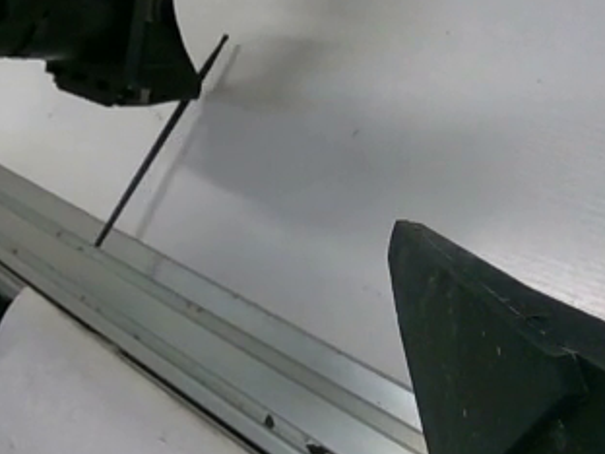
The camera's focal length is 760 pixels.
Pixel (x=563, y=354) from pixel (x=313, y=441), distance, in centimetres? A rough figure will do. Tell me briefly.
Pixel (x=313, y=441) lies at a distance from pixel (x=563, y=354) of about 32cm.
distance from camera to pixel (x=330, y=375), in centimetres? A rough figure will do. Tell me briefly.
The z-distance from the camera to pixel (x=330, y=375) is 40cm.
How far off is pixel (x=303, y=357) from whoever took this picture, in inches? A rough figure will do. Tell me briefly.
Relative to the camera, pixel (x=303, y=357) sits at a depth of 16in.
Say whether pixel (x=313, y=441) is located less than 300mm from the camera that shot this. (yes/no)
No.
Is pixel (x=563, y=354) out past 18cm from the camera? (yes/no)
No.
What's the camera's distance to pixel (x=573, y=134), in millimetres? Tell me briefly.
In this image, the depth of pixel (x=573, y=134) is roughly 358mm.
